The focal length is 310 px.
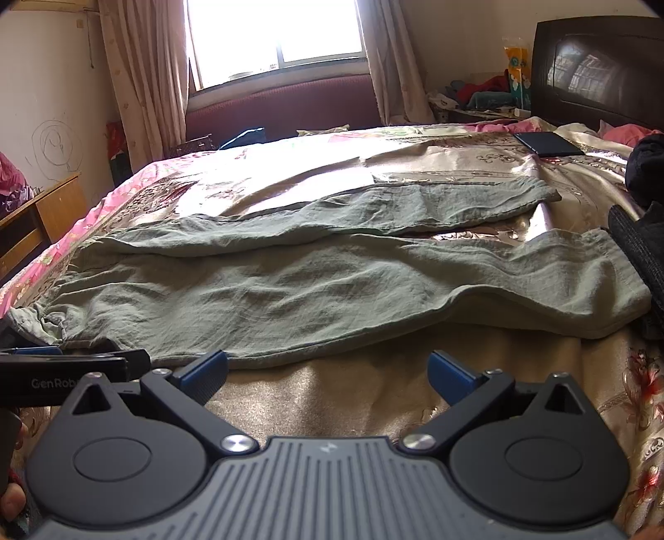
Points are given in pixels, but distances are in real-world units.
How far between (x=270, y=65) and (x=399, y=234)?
237.9 cm

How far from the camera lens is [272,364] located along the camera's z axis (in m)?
0.216

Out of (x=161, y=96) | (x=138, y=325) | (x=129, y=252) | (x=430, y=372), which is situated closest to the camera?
(x=430, y=372)

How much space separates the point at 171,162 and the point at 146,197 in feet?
1.927

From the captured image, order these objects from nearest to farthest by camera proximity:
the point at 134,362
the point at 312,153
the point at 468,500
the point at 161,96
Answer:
the point at 468,500
the point at 134,362
the point at 312,153
the point at 161,96

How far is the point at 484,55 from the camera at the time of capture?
1.485 meters

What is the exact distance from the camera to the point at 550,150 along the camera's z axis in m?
0.628

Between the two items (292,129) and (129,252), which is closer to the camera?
(129,252)

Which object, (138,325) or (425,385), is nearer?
(425,385)

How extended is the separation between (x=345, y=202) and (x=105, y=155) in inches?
97.45

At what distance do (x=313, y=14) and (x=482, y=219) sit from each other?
2430 millimetres

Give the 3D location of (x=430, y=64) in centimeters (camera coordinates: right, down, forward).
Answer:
(71.3, -148.7, 166.9)

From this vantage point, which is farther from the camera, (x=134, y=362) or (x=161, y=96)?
(x=161, y=96)

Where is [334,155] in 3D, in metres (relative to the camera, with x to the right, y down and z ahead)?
(0.019, -0.319, 0.754)

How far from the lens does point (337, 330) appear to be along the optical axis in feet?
0.747

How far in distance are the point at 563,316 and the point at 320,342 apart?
0.182m

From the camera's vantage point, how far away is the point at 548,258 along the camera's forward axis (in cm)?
24.6

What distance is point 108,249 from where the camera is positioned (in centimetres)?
38.3

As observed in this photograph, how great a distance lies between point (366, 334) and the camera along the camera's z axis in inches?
8.12

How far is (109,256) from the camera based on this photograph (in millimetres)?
383

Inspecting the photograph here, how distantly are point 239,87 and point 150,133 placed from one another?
29.21 inches

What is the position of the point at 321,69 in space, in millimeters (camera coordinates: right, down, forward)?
(-39, -1500, 1842)

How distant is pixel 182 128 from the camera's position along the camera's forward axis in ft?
6.225
